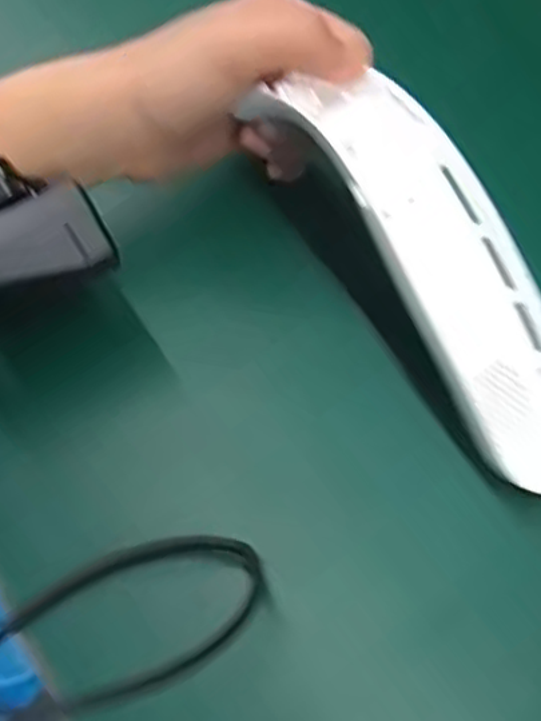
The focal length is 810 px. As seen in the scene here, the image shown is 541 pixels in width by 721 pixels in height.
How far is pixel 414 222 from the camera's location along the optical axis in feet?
1.02

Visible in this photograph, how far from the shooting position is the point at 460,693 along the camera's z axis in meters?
0.31

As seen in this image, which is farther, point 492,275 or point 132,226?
point 132,226

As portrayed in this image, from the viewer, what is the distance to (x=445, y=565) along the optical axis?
33.4cm

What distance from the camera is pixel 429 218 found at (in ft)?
1.03

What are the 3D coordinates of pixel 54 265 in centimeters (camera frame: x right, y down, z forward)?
(-7.7, -3.4, 31.2)

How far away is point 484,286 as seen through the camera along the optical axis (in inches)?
12.42

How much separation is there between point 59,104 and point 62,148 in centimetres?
1.7

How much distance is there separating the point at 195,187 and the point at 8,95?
0.11 metres

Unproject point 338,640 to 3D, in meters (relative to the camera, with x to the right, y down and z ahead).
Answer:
(0.029, 0.118, 0.332)

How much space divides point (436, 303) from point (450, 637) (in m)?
0.14

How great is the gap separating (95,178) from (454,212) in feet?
0.48

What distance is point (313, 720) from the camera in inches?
12.73

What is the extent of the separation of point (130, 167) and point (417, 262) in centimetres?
12.5

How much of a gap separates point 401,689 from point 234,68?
0.25m

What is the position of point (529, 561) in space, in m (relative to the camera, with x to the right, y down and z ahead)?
(0.108, 0.084, 0.322)

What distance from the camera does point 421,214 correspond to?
314 millimetres

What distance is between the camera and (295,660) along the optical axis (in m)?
0.33

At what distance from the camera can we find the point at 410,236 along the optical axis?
309 millimetres
